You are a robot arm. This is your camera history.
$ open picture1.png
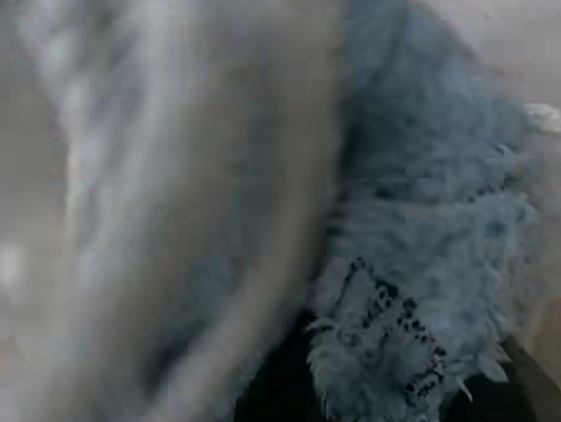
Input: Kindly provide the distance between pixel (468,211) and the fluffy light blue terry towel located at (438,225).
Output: 5 millimeters
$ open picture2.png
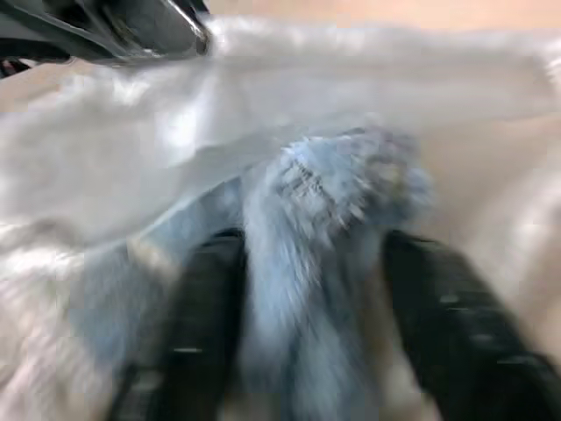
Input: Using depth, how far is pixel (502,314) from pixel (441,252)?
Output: 24 millimeters
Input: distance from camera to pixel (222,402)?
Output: 64 millimeters
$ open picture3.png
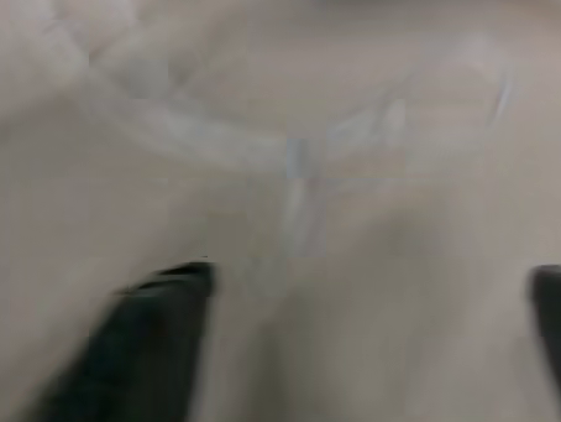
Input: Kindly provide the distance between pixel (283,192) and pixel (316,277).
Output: 30 millimeters
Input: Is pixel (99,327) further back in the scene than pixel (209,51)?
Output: no
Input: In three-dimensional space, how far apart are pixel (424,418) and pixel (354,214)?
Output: 60 millimeters
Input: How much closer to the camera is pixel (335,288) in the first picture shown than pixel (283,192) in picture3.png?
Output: 84 millimeters
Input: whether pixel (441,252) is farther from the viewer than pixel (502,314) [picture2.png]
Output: yes
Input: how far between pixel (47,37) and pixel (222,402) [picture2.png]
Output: 107 millimeters
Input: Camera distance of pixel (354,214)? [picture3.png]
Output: 145 millimeters
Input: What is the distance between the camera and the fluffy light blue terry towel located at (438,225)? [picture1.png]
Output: 64 millimeters
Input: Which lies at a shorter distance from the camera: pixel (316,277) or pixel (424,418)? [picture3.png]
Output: pixel (424,418)
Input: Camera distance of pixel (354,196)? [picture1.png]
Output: 70 millimeters
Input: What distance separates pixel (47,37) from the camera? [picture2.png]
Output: 98 millimeters
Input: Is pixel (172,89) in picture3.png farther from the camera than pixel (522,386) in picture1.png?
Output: yes
